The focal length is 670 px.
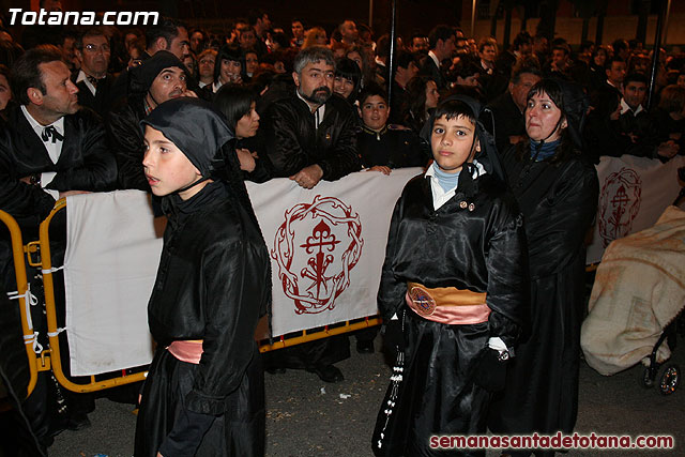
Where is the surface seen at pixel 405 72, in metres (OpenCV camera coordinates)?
(0.85, -2.13, 9.16)

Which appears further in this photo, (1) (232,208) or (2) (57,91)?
(2) (57,91)

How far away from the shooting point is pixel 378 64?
1081cm

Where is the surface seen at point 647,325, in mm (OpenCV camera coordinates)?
(2515, 804, 5543)

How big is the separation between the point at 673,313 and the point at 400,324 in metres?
2.86

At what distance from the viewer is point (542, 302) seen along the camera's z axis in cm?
450

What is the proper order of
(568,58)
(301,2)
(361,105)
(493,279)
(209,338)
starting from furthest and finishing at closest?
(301,2) > (568,58) > (361,105) > (493,279) > (209,338)

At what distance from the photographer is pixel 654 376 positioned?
5.60 meters

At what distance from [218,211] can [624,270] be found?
4113 mm

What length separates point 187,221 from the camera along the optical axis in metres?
2.87

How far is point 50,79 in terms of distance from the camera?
453 centimetres

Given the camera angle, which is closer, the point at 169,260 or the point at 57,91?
the point at 169,260

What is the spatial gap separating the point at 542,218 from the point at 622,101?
4.98 m

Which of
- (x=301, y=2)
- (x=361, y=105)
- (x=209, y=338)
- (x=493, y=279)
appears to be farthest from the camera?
(x=301, y=2)

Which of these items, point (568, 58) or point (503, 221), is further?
point (568, 58)

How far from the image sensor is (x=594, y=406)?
5398 mm

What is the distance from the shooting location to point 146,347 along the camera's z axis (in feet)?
15.8

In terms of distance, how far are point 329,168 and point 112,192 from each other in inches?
65.4

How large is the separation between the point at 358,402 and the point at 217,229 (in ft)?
9.78

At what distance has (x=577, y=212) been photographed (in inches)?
175

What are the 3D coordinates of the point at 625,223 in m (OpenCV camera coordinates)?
(3.12, -0.06, 7.39)

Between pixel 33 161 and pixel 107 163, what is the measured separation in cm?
49

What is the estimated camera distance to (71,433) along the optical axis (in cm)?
478
